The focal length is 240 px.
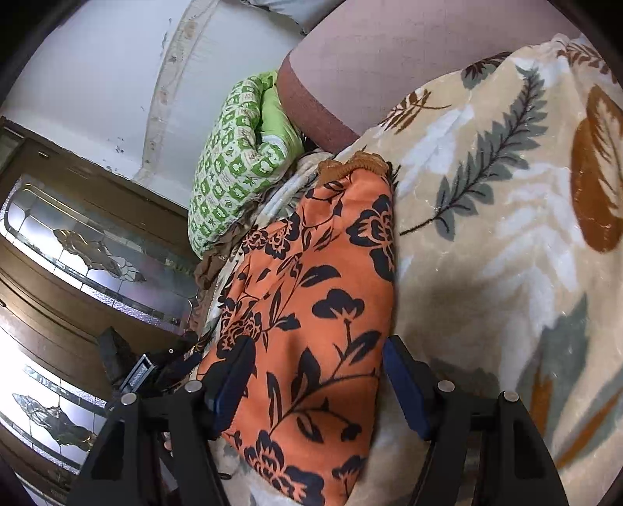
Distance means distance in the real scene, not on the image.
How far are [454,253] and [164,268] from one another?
1.147 meters

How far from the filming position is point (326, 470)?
4.03 inches

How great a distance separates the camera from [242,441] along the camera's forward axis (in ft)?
0.507

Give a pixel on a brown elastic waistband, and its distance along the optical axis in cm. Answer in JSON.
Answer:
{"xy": [351, 164], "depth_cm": 20.1}

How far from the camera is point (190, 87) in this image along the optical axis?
21.32 inches

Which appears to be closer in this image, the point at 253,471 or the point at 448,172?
the point at 448,172

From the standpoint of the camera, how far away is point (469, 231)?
0.141 meters

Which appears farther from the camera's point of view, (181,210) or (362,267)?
(181,210)

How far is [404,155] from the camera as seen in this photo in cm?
22.6

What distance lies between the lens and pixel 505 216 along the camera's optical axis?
0.119 metres

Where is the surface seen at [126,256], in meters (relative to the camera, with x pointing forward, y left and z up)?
(0.840, 0.864, 0.081)

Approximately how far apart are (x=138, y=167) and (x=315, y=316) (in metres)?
1.300

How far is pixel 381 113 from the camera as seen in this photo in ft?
1.055

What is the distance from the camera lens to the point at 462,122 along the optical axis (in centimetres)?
16.7

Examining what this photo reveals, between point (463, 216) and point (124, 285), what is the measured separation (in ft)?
3.835

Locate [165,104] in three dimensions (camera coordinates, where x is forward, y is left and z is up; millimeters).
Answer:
(593, 562, 636)

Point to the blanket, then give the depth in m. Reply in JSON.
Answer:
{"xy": [506, 234], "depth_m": 0.116}

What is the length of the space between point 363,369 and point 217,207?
1.666 ft

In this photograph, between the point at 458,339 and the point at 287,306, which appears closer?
the point at 458,339
